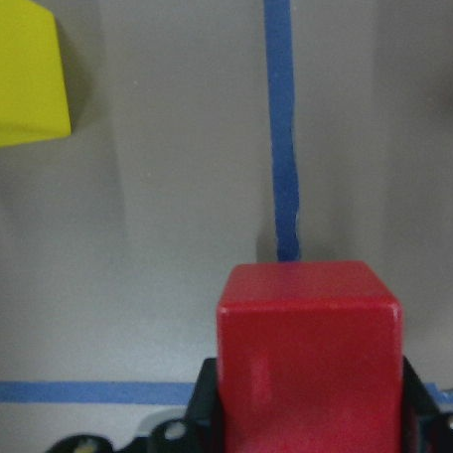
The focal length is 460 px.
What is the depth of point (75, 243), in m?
0.20
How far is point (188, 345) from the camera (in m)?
0.19
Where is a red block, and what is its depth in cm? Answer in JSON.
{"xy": [309, 354], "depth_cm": 12.8}
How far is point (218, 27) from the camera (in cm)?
17.7
